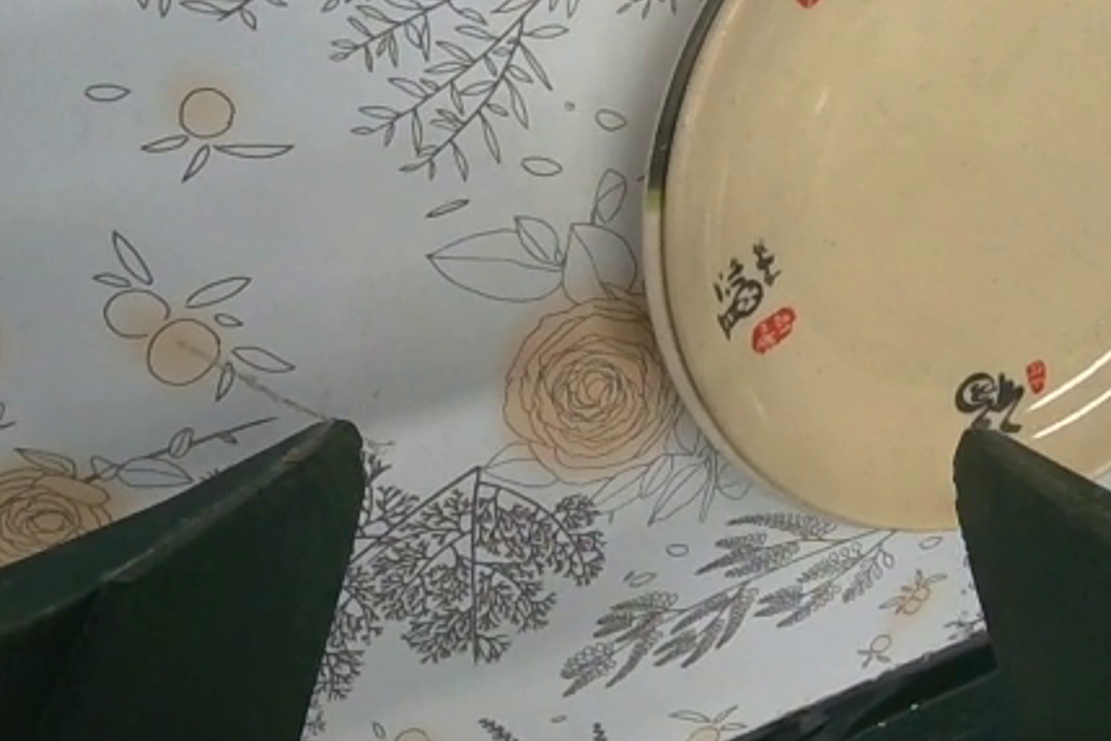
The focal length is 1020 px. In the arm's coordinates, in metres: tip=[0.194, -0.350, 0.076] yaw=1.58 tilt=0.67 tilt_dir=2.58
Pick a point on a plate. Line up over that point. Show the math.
Plate: at (993, 120)
Going straight down, the gripper lands at: (544, 334)
Gap right in the image ≈ 0.095 m
Gap up in the image ≈ 0.039 m
Image right, in the arm's axes = (cos(yaw), sin(yaw)) = (cos(1.58), sin(1.58)) = (-0.009, 1.000)
Image up, in the arm's axes = (-sin(yaw), cos(yaw)) = (-1.000, -0.009)
Move = gap right * image right + gap up * image up = 0.095 * (-0.009, 1.000) + 0.039 * (-1.000, -0.009) = (-0.040, 0.095) m
New position = tip + move = (0.194, -0.350) + (-0.040, 0.095) = (0.154, -0.255) m
Distance to move = sqrt((-0.040)^2 + 0.095^2) = 0.103 m
Lined up already (within 0.02 m)? 0.103 >= 0.02, so no
